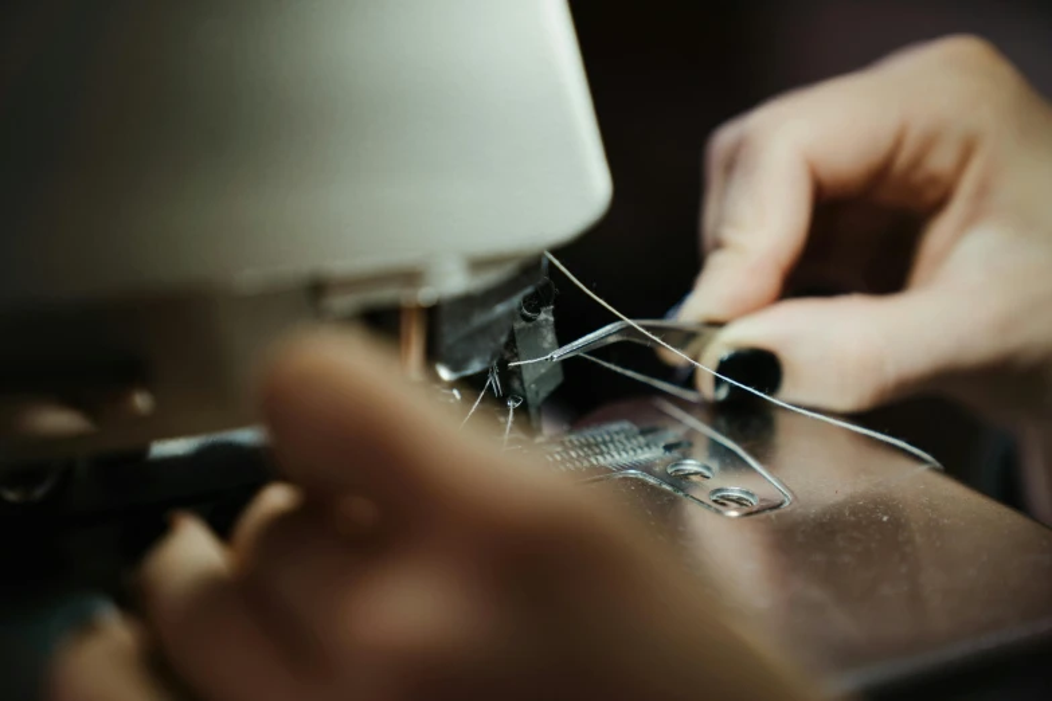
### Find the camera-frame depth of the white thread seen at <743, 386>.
8.3 inches

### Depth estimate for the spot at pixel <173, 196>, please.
5.4 inches

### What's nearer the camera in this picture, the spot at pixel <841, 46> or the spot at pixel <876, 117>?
The spot at pixel <876, 117>

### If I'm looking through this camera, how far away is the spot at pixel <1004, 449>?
11.9 inches

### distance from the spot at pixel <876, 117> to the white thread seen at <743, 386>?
3.4 inches

